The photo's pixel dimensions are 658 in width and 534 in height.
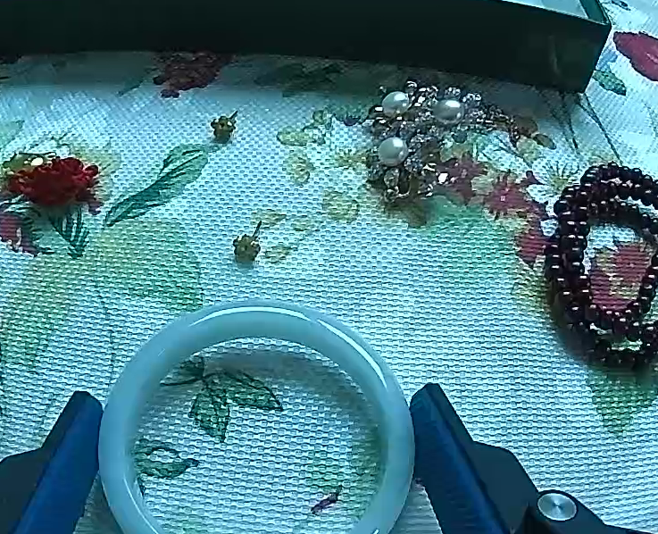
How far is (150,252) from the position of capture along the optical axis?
5.99 inches

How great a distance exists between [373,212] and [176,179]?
0.06 m

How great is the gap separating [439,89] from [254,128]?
72 mm

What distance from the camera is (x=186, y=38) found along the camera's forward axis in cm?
20.2

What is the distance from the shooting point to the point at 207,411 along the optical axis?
128 mm

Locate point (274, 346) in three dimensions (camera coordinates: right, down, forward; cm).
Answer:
(-1.4, 2.0, 13.8)

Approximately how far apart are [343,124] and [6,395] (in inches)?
5.38

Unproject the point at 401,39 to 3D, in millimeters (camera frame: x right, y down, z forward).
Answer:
(29, -85, 194)

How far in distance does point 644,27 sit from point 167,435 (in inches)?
11.78

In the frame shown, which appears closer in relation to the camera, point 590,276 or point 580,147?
point 590,276

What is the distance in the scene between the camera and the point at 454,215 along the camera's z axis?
164 millimetres

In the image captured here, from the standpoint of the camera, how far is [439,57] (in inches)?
7.84

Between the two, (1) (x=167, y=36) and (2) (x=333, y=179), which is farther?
(1) (x=167, y=36)

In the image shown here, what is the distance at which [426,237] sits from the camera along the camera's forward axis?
0.16 m

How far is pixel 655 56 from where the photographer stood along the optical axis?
0.749 ft

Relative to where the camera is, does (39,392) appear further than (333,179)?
No

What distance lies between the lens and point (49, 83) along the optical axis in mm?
196

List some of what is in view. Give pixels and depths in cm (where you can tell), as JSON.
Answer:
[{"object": "dark red bead string", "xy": [622, 182]}, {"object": "pearl-and-crystal brooch", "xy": [417, 137], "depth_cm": 16.3}]
